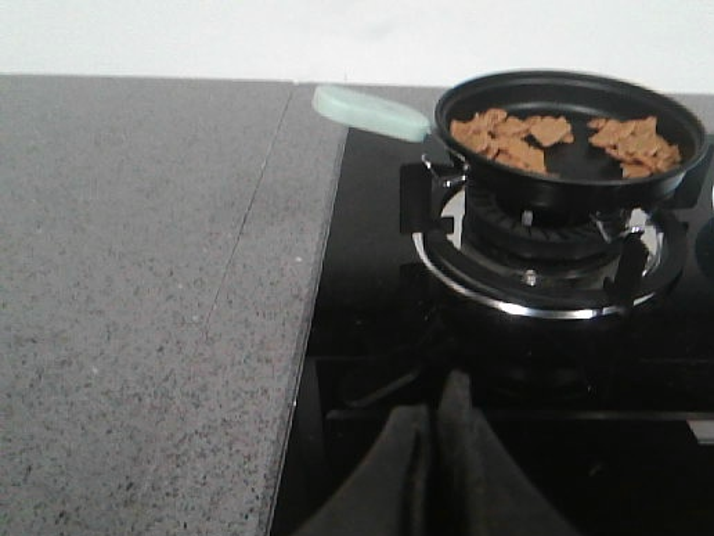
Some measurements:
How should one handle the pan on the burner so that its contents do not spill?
Grip the handle and keep it level.
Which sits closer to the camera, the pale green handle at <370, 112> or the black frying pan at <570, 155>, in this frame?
the pale green handle
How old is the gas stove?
The age of the stove cannot be determined from the photo.
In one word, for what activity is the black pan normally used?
Cooking
